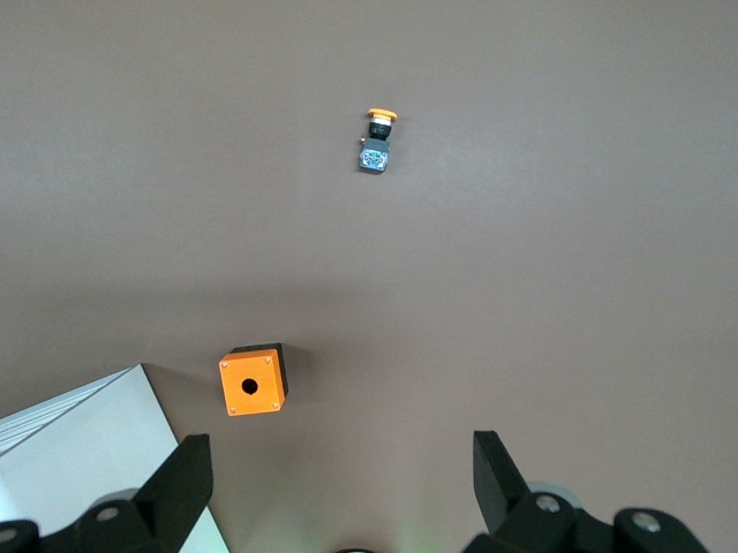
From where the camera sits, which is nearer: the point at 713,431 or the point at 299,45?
the point at 299,45

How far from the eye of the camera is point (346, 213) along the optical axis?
2.024 feet

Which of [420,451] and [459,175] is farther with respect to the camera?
[420,451]

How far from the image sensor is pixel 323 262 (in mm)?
627

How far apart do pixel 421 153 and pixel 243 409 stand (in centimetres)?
41.8

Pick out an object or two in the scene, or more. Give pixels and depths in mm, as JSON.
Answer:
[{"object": "cabinet", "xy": [70, 451], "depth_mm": 462}, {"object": "button", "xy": [376, 143], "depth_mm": 580}, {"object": "orange box", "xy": [253, 378], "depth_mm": 586}]

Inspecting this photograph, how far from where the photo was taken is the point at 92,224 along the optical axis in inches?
24.47

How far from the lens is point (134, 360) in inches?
25.57

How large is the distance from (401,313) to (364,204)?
16.3cm

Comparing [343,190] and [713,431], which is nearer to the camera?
[343,190]

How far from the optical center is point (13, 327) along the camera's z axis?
64.3 cm

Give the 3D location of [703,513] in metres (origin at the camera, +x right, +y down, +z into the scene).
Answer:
(0.509, 0.360, 0.678)

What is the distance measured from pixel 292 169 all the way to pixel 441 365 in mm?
348

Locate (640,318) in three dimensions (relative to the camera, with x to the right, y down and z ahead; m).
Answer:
(0.385, 0.058, 0.634)

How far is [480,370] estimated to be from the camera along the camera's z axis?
64.8 centimetres

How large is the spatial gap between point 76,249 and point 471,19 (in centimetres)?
62.5

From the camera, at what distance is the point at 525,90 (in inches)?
23.25

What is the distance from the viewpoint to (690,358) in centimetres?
64.2
